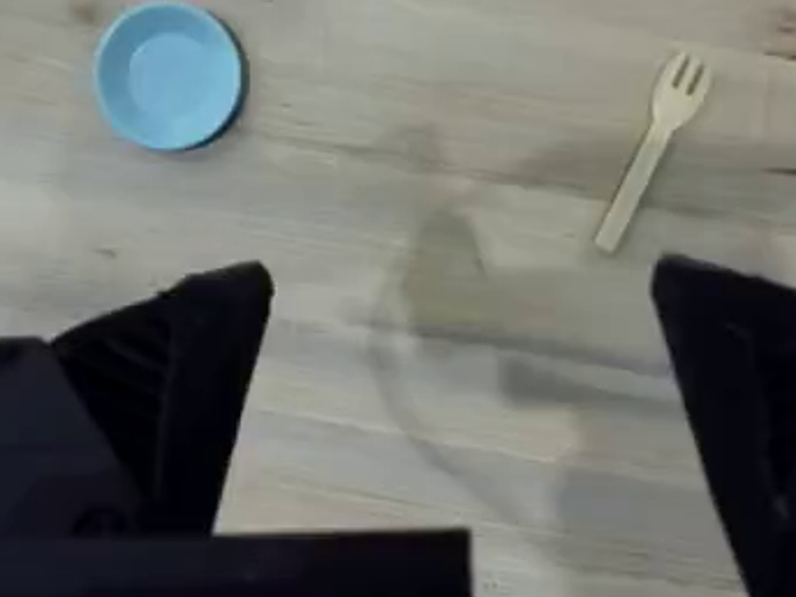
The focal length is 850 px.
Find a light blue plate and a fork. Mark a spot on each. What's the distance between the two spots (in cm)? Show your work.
Light blue plate: at (170, 61), depth ≈ 45.4 cm
Fork: at (683, 84), depth ≈ 44.8 cm
Difference across the image ≈ 27.4 cm
Depth difference = 45.4 - 44.8 = 0.6 cm
Straight-line distance = √(difference across the image² + depth difference²) = √(27.4² + 0.6²) = 27.4 cm
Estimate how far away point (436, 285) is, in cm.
45.9
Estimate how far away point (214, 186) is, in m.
0.460
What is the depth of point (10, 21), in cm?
46.0
